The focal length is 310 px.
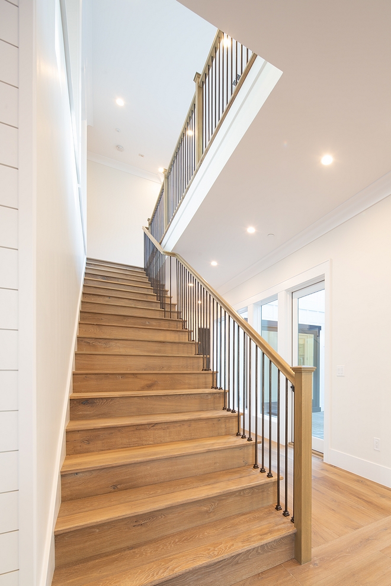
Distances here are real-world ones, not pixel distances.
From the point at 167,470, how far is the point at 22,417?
126 cm

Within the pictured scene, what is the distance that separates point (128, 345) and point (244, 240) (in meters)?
2.16

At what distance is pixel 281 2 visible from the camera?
1518mm

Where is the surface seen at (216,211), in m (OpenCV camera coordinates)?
(0.23, -0.91, 3.50)

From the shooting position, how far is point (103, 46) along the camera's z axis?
177 inches

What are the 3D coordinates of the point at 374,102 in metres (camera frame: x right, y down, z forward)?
(1.14, -1.21, 2.01)

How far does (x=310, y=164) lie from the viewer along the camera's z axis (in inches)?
104

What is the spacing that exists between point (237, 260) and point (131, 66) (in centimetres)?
338

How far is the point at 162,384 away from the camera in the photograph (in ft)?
8.86

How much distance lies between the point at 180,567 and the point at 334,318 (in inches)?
107

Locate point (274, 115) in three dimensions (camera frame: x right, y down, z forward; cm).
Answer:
(54, -121, 215)

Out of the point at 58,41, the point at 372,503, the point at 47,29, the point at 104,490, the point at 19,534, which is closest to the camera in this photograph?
the point at 19,534

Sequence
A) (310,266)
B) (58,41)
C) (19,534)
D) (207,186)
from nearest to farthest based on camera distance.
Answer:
(19,534) → (58,41) → (207,186) → (310,266)

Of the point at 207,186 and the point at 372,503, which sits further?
the point at 207,186

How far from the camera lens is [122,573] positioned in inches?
54.7

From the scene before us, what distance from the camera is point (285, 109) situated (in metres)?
2.10

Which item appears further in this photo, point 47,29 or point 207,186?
point 207,186

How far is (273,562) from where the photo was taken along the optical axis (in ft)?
5.43

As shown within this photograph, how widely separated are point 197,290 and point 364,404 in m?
1.98

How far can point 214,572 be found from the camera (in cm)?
148

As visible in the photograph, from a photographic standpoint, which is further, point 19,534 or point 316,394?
point 316,394

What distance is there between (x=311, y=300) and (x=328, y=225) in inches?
39.8

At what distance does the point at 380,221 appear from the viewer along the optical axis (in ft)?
9.83
